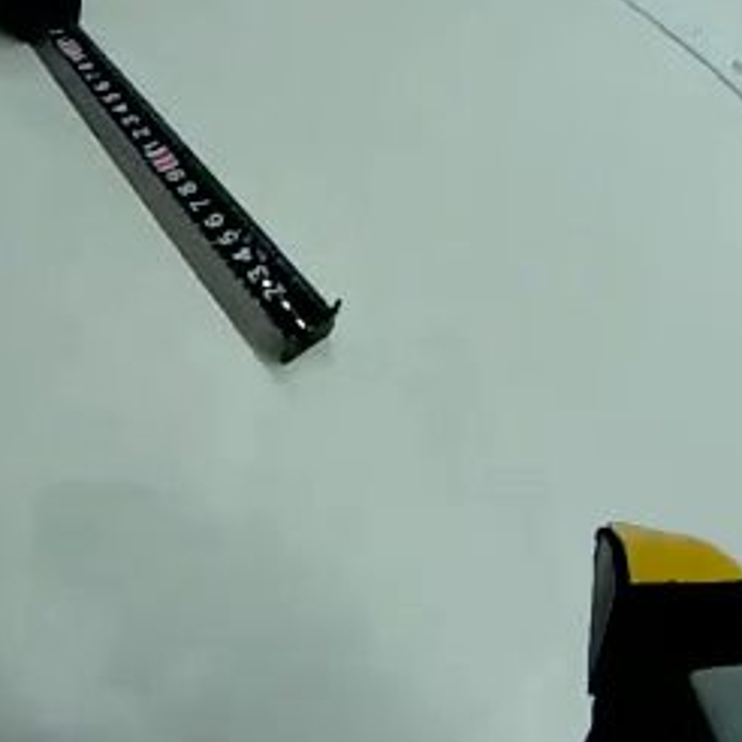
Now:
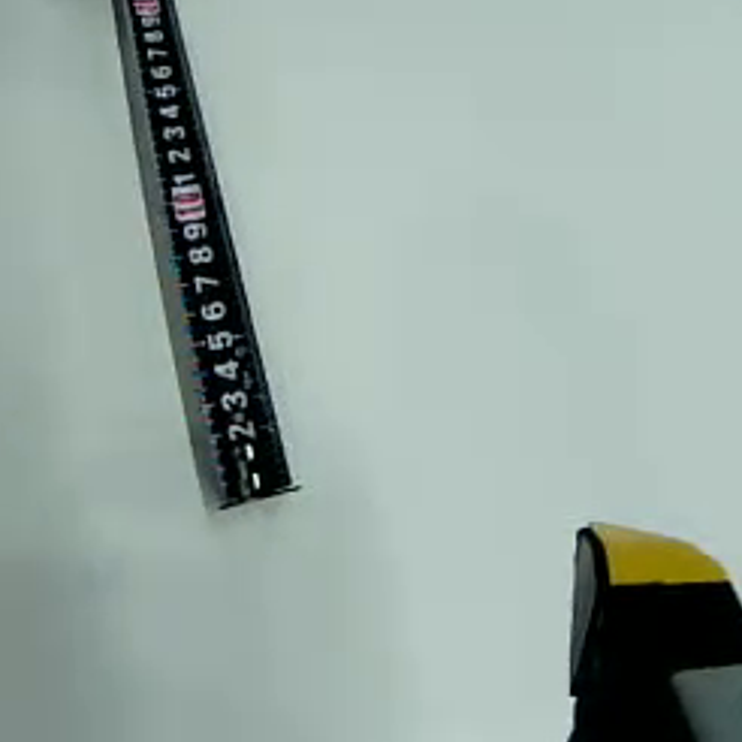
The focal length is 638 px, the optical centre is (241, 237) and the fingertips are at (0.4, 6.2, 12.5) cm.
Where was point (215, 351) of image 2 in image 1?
[227, 245]
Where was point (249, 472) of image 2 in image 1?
[294, 319]
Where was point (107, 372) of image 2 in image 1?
[142, 300]
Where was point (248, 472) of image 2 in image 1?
[293, 319]
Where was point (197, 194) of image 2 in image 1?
[166, 152]
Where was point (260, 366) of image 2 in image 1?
[268, 242]
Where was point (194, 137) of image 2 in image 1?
[148, 117]
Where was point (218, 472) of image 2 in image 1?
[270, 327]
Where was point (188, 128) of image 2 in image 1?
[140, 113]
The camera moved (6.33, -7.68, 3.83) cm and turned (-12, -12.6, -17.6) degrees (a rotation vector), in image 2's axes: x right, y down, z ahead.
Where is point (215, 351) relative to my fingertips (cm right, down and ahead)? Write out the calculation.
Same point in image 1: (227, 245)
Lens distortion: small
Corrected for the turn = (227, 245) rotated by (12, 12.6, 17.6) degrees = (388, 127)
Shift in y = 127 - 351 = -224 px
Pixels from centre = 127 - 237 = -110 px
Depth = (focal length × move down - pixels from centre × move ahead) / shift = (638 × (-7.68) - (-110) × 3.83) / (-224) = (-4899.84 - (-421.3)) / (-224) = -4478.54 / (-224) = 20.0 cm
Right of the camera = (x - centre x) × depth / focal length = (215 - 241) × 20.0 / 638 = -0.8 cm
Down from the camera = (y - centre y) × depth / focal length = (351 - 237) × 20.0 / 638 = 3.6 cm
Offset = (right, down, depth) - fingertips = (-0.8, 3.6, 20.0) - (0.4, 6.2, 12.5) = (-1.2, -2.6, 7.5) cm
Between the fingers? no
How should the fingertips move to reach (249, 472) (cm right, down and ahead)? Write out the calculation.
Same point in image 1: (294, 319)
Lens distortion: small
Corrected for the turn = (294, 319) rotated by (12, 12.6, 17.6) degrees = (430, 222)
Shift in y = 222 - 472 = -250 px
Pixels from centre = 222 - 237 = -15 px
Depth = (focal length × move down - pixels from centre × move ahead) / shift = (638 × (-7.68) - (-15) × 3.83) / (-250) = (-4899.84 - (-57.45)) / (-250) = -4842.39 / (-250) = 19.4 cm
Right of the camera ≈ 0.3 cm
Down from the camera ≈ 7.5 cm
Offset = (right, down, depth) - fingertips = (0.3, 7.5, 19.4) - (0.4, 6.2, 12.5) = (-0.1, 1.3, 6.9) cm
Between the fingers? no
